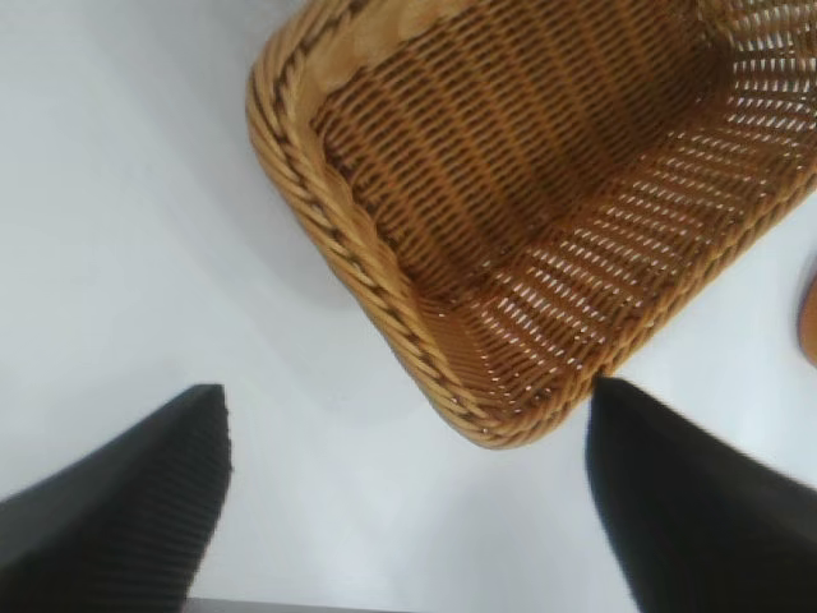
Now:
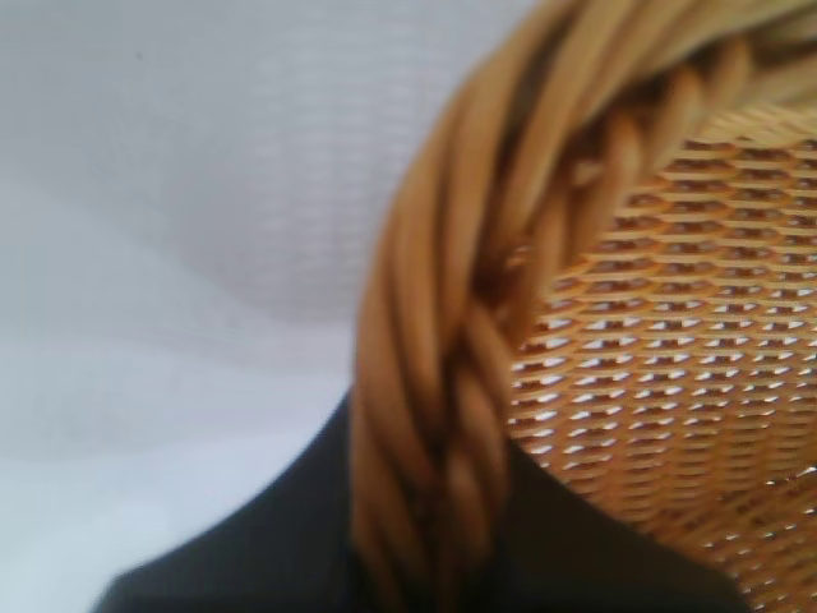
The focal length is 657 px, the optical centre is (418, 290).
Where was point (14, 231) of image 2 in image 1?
[250, 36]
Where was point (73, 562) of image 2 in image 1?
[179, 282]
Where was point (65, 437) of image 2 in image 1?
[219, 180]
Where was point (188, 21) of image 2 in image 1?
out of view
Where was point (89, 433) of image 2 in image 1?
[233, 184]
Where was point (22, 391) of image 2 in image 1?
[209, 136]
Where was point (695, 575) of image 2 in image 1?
on the gripper
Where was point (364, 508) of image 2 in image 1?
on the gripper
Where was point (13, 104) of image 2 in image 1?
out of view
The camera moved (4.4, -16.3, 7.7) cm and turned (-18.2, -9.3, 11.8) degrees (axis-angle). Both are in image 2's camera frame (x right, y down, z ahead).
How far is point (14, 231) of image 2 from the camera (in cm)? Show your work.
Match in image 1: (250, 36)
Lens distortion: small
Without the rotation = (250, 36) rotated by (18.2, 9.3, -11.8) degrees = (261, -192)
Shift in y = -192 - 231 = -423 px
Pixels from centre = -192 - 290 = -482 px
Depth = (focal length * move down - pixels from centre * move ahead) / shift = (657 * (-16.3) - (-482) * 7.7) / (-423) = (-10709.1 - (-3711.4)) / (-423) = -6997.7 / (-423) = 16.5 cm
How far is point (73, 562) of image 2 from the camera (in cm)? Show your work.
Match in image 1: (179, 282)
Lens distortion: small
Without the rotation = (179, 282) rotated by (18.2, 9.3, -11.8) degrees = (268, 111)
Shift in y = 111 - 562 = -451 px
Pixels from centre = 111 - 290 = -179 px
Depth = (focal length * move down - pixels from centre * move ahead) / shift = (657 * (-16.3) - (-179) * 7.7) / (-451) = (-10709.1 - (-1378.3)) / (-451) = -9330.8 / (-451) = 20.7 cm
